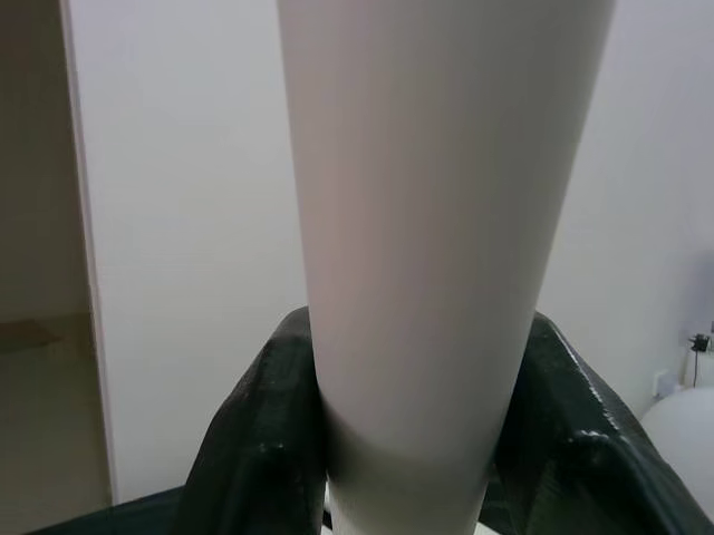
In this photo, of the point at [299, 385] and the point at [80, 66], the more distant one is the point at [80, 66].
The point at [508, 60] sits 5.1 centimeters from the camera.
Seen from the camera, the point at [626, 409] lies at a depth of 6.0 centimeters.
